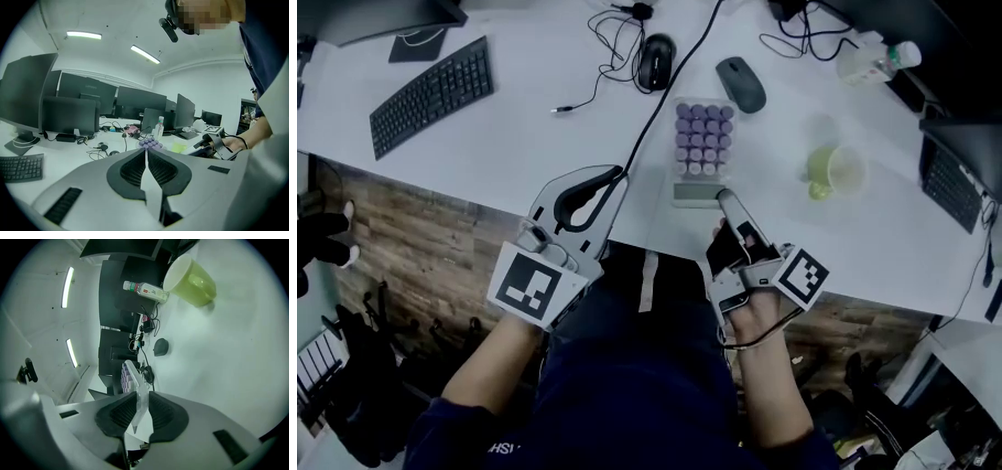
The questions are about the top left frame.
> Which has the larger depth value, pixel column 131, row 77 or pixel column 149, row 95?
Pixel column 131, row 77.
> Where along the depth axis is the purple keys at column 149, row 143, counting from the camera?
0.21 meters.
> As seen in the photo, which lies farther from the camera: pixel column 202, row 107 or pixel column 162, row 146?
Pixel column 202, row 107.
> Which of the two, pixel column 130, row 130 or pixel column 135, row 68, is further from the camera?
Pixel column 135, row 68.
